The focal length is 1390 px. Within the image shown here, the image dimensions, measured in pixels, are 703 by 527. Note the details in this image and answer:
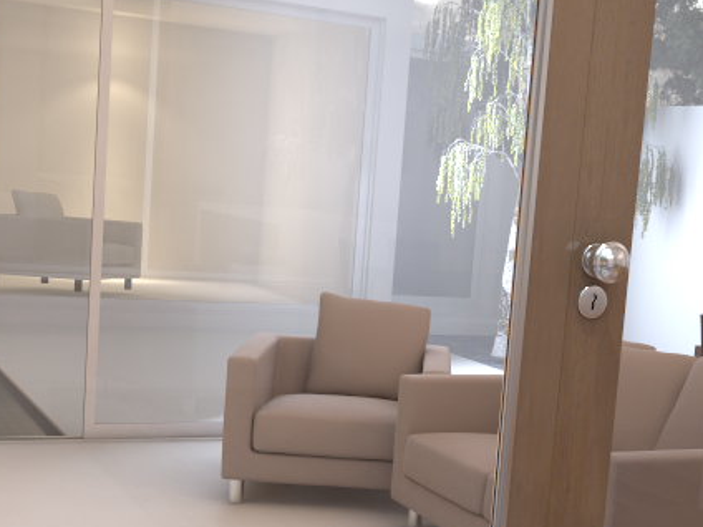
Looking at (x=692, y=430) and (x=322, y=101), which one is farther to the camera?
(x=692, y=430)

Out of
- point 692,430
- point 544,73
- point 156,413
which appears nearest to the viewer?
point 156,413

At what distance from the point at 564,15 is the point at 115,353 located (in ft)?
3.01

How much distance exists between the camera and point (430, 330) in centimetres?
240

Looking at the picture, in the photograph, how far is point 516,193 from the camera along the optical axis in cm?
244

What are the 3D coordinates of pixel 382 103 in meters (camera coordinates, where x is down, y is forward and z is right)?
(-0.26, 2.34, 0.05)

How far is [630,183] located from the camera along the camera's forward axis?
2504 millimetres

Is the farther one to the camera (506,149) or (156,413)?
(506,149)

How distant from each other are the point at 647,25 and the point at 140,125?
2.91ft

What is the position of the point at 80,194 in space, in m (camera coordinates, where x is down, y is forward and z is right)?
(-0.09, 2.20, -0.38)

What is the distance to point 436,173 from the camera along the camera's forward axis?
7.82 ft

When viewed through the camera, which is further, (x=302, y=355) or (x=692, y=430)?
(x=692, y=430)

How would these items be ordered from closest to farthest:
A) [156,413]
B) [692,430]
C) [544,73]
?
[156,413], [544,73], [692,430]

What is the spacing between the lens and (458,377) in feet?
7.97

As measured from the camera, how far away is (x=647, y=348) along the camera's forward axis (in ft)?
8.39

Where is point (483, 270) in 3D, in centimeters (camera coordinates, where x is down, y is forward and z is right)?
(1, 243, 23)

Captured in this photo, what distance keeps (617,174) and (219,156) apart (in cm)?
70

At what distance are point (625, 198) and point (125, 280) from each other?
0.87 metres

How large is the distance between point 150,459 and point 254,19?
690 millimetres

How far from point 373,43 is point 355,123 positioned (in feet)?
0.42

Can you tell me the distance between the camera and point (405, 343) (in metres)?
2.39

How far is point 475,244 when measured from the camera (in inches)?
95.2

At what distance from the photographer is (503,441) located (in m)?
2.46
